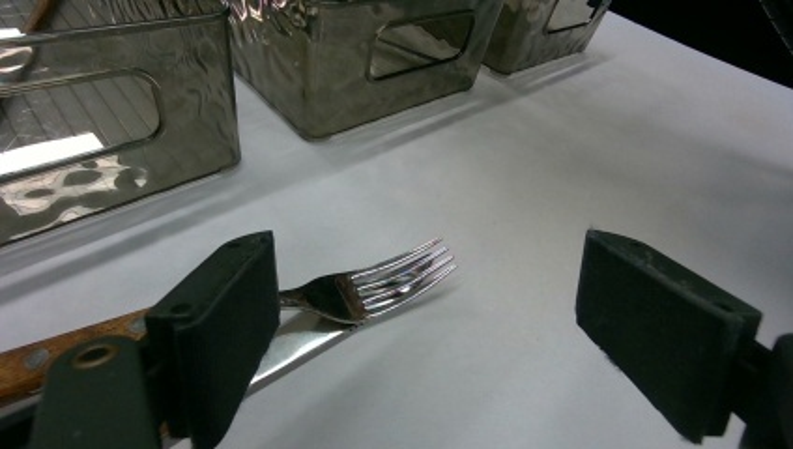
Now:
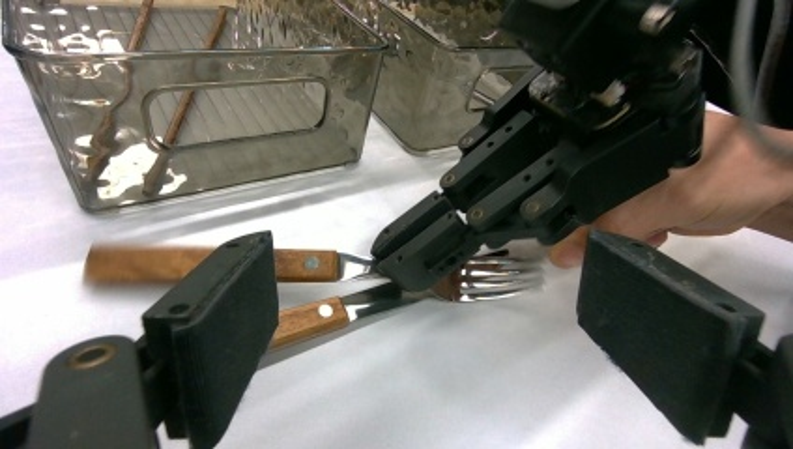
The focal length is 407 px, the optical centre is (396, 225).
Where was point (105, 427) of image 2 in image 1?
on the gripper
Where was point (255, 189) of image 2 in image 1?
[90, 227]
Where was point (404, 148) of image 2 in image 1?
[302, 137]
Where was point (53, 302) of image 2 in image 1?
out of view
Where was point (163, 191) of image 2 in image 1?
out of view
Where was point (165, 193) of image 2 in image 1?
out of view
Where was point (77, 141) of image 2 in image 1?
out of view
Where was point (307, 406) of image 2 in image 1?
out of view
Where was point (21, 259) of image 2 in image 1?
out of view
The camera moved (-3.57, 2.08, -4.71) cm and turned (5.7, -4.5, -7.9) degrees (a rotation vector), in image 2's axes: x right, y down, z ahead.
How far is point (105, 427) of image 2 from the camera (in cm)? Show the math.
Same point in image 1: it moves with the camera, so can't triangulate
Depth ≈ 4.5 cm
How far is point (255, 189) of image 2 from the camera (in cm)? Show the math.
Same point in image 1: (90, 227)
Lens distortion: small
Corrected for the turn = (90, 227) rotated by (-5.7, 4.5, 7.9) degrees = (137, 228)
Parallax in x = 137 − 255 = -118 px
Pixels from centre = 137 − 396 = -259 px
Depth = (focal length × move right − pixels from centre × move ahead) ÷ parallax = (407 × (-3.57) − (-259) × (-4.71)) ÷ (-118) = (-1452.99 − 1219.89) ÷ (-118) = -2672.88 ÷ (-118) = 22.7 cm
